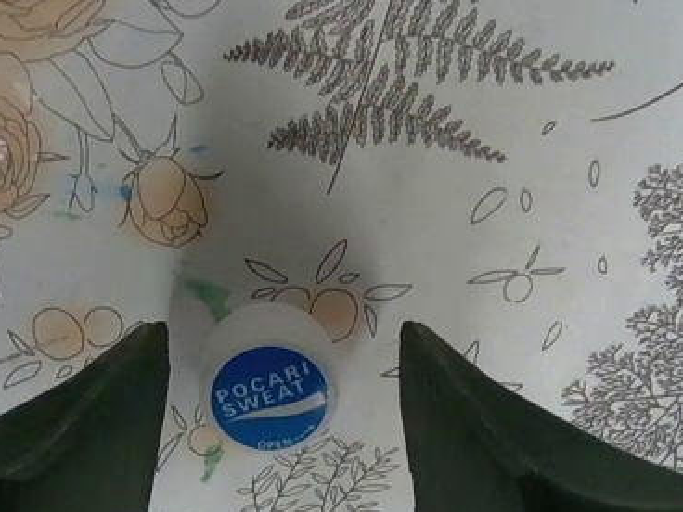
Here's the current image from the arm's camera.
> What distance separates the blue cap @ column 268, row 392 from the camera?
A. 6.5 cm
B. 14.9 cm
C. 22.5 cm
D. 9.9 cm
B.
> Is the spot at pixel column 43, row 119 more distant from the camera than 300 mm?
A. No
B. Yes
A.
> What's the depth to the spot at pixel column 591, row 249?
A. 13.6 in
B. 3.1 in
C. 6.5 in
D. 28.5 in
C.
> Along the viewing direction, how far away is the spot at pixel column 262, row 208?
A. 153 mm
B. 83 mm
A.
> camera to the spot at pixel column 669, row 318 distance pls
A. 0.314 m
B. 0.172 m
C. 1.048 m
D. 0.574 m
B.
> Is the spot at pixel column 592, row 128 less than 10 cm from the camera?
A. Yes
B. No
B.
